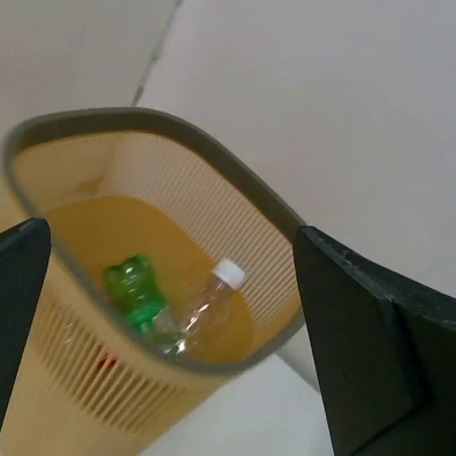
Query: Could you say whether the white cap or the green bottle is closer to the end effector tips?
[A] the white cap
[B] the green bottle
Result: A
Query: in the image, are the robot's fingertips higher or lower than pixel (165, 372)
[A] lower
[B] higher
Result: B
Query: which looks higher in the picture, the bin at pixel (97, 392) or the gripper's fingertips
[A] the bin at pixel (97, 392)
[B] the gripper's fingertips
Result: B
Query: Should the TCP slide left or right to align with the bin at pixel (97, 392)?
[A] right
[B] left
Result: B
